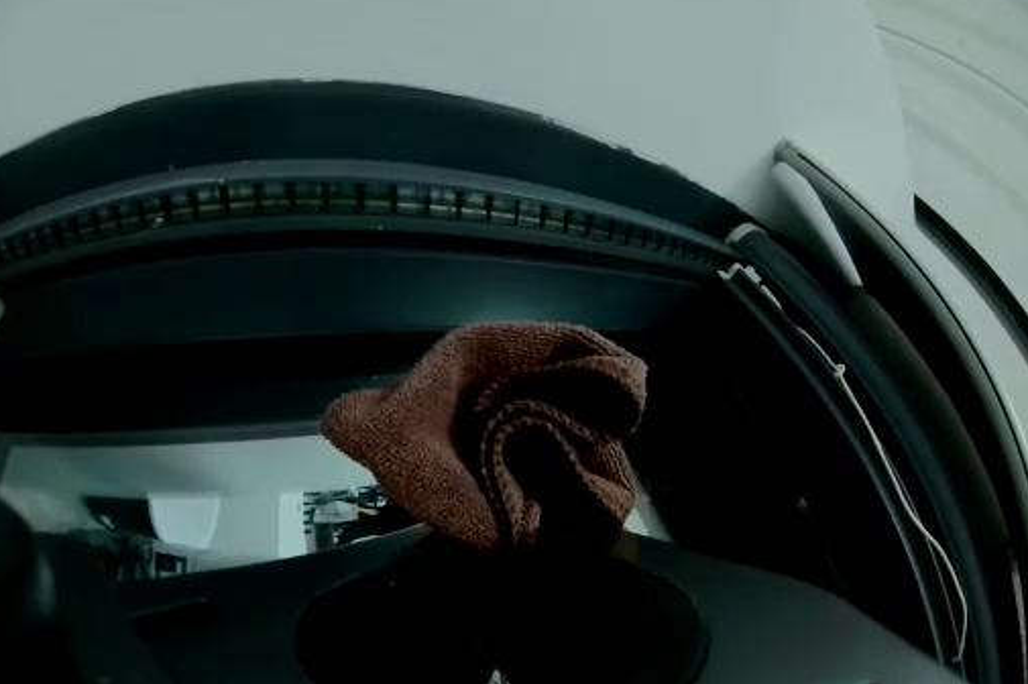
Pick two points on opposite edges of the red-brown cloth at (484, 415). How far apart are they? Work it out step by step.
Real size ≈ 6.9 cm
Opposite edges: (484, 324), (484, 552)
Size in the image = 552 − 324 = 228 px
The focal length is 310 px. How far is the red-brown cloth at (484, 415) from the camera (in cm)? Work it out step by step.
Distance from the camera = focal length × real size ÷ size in the image = 310 × 6.9 ÷ 228 = 9.4 cm
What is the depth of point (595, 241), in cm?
16.7
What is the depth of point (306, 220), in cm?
11.0
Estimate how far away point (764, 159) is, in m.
0.185
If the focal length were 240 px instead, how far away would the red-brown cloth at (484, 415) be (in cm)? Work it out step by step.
Distance from the camera = focal length × real size ÷ size in the image = 240 × 6.9 ÷ 228 = 7.3 cm
